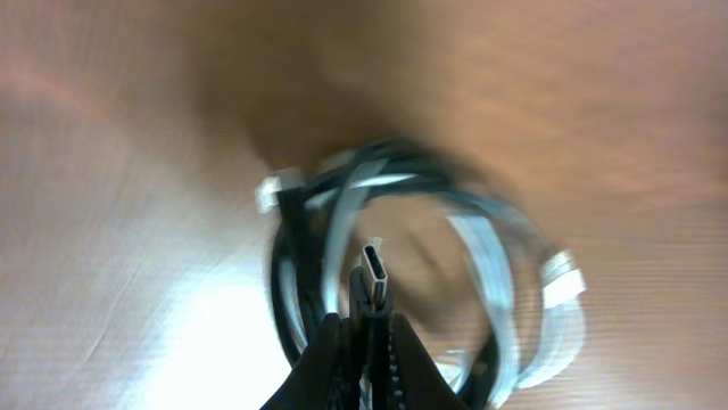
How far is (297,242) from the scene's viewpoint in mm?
151

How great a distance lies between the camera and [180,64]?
0.432ft

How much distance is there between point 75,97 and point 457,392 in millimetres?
218

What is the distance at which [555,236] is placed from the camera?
20.4 cm

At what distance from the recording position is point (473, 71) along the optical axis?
169mm

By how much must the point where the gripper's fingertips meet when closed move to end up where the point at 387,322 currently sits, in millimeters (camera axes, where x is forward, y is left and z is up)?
(-12, -6, 7)

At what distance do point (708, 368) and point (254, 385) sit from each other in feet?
1.092

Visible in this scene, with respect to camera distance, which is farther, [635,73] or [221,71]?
[635,73]

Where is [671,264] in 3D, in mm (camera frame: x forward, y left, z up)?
(242, -202, -39)

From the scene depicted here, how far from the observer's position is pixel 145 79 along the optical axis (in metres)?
0.129

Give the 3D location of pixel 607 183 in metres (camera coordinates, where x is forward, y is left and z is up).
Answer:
(0.210, -0.138, 0.012)

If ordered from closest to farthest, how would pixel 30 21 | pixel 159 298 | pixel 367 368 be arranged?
pixel 367 368, pixel 30 21, pixel 159 298

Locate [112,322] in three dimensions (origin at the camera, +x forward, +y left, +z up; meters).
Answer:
(0.140, 0.098, -0.045)

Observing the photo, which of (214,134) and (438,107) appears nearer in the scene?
(214,134)

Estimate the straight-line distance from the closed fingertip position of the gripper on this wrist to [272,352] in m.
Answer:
0.086

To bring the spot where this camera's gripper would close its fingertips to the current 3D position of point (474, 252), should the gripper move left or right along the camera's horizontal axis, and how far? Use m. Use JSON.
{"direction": "right", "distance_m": 0.056}

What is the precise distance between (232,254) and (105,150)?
0.191 feet

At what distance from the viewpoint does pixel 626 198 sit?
0.711 feet

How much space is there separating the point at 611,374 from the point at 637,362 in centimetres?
2.4

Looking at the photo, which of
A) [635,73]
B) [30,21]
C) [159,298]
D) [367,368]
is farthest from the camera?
[635,73]

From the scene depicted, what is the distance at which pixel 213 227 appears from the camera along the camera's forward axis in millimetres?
146

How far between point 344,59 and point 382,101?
0.077 ft

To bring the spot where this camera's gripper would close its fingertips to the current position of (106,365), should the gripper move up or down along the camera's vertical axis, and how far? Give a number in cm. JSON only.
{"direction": "down", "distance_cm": 2.9}

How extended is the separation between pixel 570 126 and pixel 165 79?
19.0 cm

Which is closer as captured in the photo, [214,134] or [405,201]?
[214,134]

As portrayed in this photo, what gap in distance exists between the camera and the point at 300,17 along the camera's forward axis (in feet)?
0.465

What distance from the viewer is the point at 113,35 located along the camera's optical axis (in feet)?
0.406
